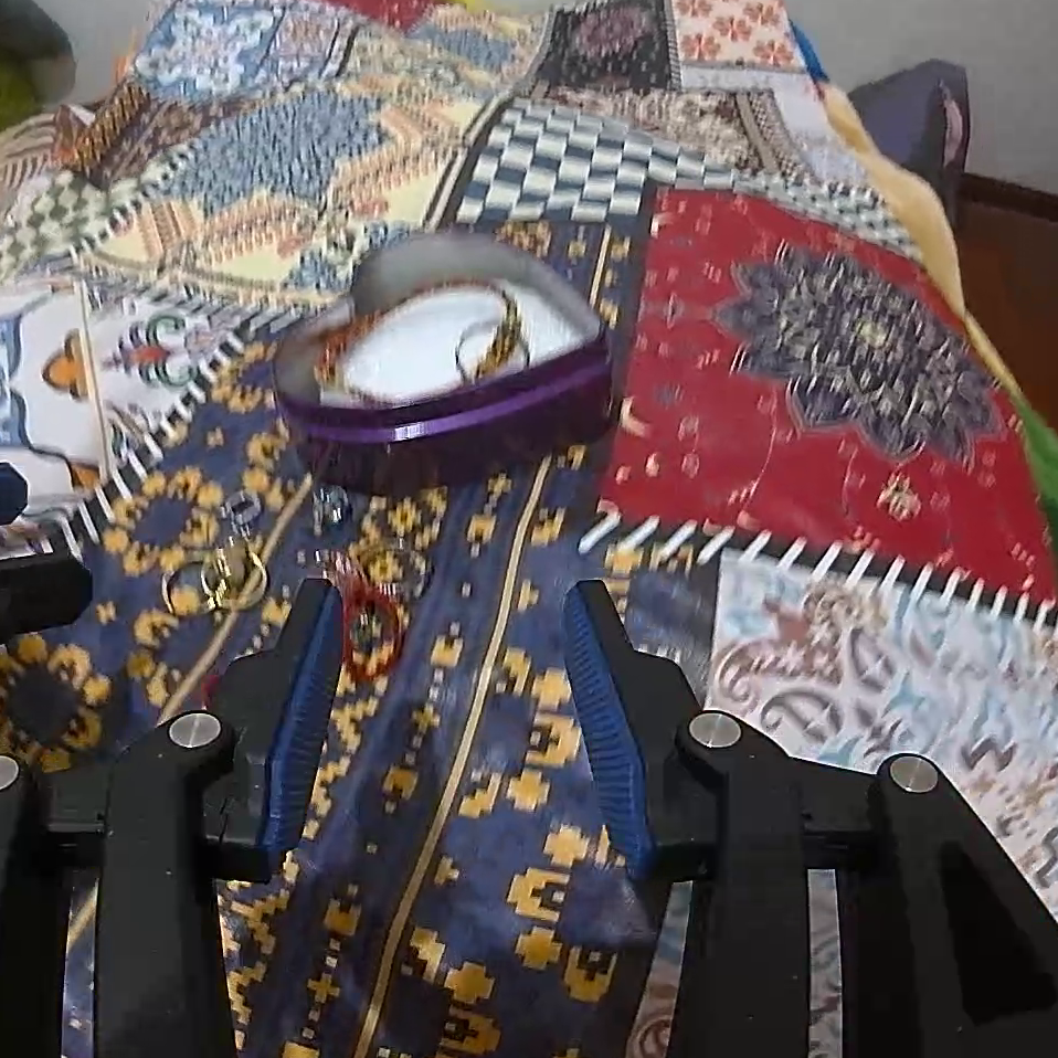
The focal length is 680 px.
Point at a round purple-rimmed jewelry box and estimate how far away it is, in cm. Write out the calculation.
Pixel: (511, 418)
Opposite edges: (281, 411), (591, 310)
Apparent size = √((591 - 281)² + (411 - 310)²) = 326 px
True size ≈ 9.5 cm
Distance = focal length × true size / apparent size = 680 × 9.5 / 326 = 19.8 cm
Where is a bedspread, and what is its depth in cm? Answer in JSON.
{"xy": [825, 507], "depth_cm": 16.7}
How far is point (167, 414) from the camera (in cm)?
24.0
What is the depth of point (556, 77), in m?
0.58
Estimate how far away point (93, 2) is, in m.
1.28
